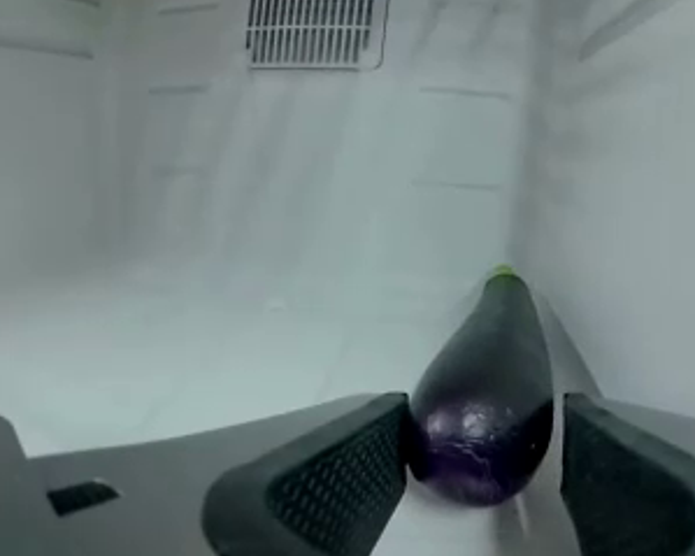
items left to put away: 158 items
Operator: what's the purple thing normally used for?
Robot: it's an eggplant, so it's normally cooked and eaten.
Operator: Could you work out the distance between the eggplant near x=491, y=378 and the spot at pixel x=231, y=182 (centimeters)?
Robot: 22.1
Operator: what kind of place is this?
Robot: it looks like the inside of a mostly empty white fridge or freezer.
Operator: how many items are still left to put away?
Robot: 158 items
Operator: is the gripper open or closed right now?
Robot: partly open, around the eggplant
